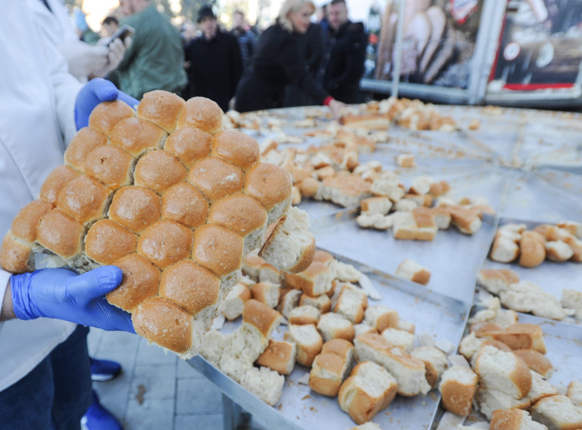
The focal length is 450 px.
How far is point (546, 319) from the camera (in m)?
0.715
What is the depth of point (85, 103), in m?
0.674
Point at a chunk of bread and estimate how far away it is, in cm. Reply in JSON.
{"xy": [394, 363], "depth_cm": 62.4}
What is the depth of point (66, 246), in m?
0.522
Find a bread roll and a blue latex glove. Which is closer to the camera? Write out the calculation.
Bread roll: pixel (366, 391), depth ~ 58.8 cm
Blue latex glove: pixel (69, 297), depth ~ 52.2 cm
Compare the depths: 52.2 < 58.8
Closer: blue latex glove
